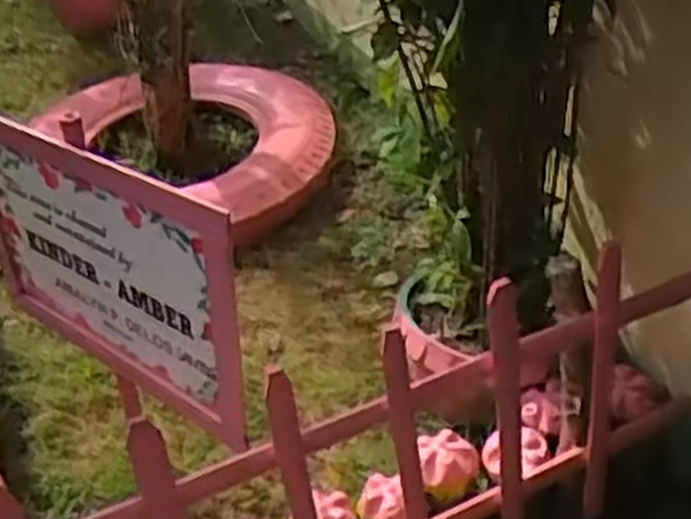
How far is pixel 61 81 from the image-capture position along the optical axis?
2481 millimetres

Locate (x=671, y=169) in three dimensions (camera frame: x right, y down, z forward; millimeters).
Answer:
(421, -117, 1248)

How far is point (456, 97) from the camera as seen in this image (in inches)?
46.93

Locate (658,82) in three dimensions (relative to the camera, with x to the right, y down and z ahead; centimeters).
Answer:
(36.5, -20.6, 112.6)

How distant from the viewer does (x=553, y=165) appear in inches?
53.10

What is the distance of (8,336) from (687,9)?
4.119ft

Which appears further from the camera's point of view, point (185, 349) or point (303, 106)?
point (303, 106)

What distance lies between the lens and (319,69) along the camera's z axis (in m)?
2.457

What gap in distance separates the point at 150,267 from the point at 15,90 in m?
1.585

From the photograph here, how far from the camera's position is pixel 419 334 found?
1.437 m

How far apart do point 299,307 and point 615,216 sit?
2.121 feet

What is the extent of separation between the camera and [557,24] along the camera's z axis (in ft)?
3.974

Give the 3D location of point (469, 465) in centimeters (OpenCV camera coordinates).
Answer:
(16.4, 27.4, 128.3)

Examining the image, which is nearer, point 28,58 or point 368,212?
point 368,212

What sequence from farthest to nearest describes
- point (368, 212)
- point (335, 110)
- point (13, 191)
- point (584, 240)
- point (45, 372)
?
point (335, 110), point (368, 212), point (45, 372), point (584, 240), point (13, 191)

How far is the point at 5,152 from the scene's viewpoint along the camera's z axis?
1210 millimetres

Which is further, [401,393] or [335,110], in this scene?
[335,110]

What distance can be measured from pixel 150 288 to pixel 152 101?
96.2cm

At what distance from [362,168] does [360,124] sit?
0.566ft

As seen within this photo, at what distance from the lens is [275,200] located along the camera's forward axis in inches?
75.31

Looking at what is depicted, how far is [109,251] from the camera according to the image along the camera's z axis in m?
1.158

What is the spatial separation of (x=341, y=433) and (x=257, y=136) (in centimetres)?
125.0

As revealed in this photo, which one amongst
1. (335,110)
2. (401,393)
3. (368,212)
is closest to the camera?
(401,393)
